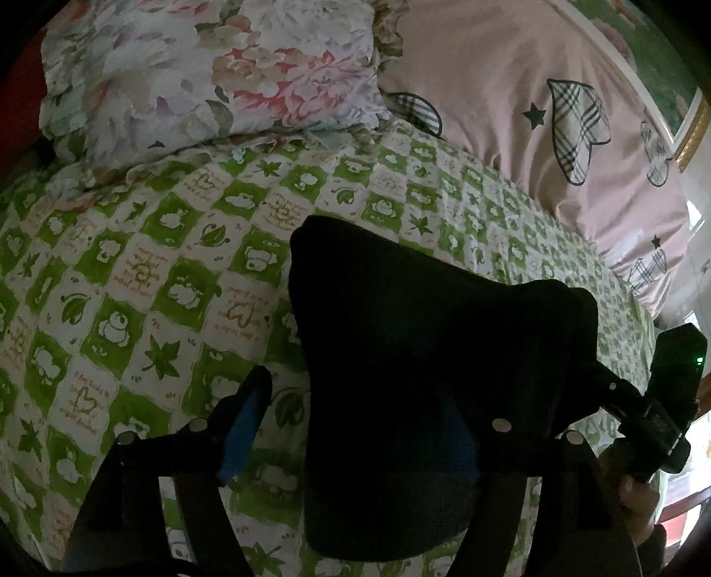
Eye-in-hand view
The surface at 528,154 — depth?
A) 35.1cm B) 58.4cm C) 97.1cm D) 161.7cm
A
Where along the depth axis is the surface at 232,162, counting from the camera?
A) 6.3cm B) 22.2cm C) 11.9cm D) 3.4cm
B
How far is the surface at 232,162 located from the surface at 310,145?
A) 15.0cm B) 9.2cm
B
distance from camera to the surface at 521,236?
A) 17.2cm B) 33.9cm
B
If I'm looking through this camera, how far away is the surface at 432,97?
A) 56.7cm B) 33.0cm
B
What's the camera's distance to the surface at 535,202?
A) 41.2cm B) 187.9cm C) 87.9cm
A
Give me the depth of the surface at 298,499.
A) 21.9cm B) 12.2cm
B
